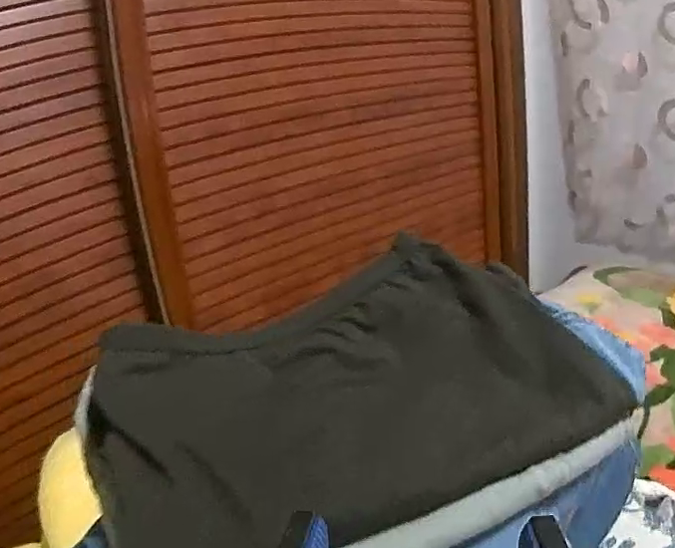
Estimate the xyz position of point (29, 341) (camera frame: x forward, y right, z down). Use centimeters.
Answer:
(70.2, -39.0, 7.0)

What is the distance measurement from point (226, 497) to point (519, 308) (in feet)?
0.568

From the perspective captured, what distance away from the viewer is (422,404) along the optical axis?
0.246 metres

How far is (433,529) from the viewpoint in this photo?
0.200 metres

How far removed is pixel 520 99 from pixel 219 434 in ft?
6.908

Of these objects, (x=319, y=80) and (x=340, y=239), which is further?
(x=340, y=239)

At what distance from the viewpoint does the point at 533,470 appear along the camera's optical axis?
0.738ft

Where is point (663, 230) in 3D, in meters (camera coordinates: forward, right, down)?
(1.864, 1.084, -0.178)

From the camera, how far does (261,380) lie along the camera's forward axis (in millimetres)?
256

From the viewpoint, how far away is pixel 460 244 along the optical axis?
3.858 feet

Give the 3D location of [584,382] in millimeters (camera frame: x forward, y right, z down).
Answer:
(260, 112, 47)

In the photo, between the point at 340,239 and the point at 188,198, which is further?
the point at 340,239

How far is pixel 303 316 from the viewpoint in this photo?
11.86 inches

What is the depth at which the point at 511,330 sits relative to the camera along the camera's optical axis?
0.285 meters

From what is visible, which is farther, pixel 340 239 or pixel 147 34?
pixel 340 239

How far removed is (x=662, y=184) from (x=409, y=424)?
75.99 inches

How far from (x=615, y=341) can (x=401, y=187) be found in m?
0.756

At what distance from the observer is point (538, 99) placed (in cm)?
206.7

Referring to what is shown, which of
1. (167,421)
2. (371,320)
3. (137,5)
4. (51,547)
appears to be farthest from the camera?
(137,5)

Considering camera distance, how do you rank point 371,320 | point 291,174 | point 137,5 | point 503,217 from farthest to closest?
point 503,217
point 291,174
point 137,5
point 371,320

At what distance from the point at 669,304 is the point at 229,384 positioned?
1.117 meters

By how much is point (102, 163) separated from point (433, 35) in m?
0.607

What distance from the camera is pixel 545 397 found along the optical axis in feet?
0.836
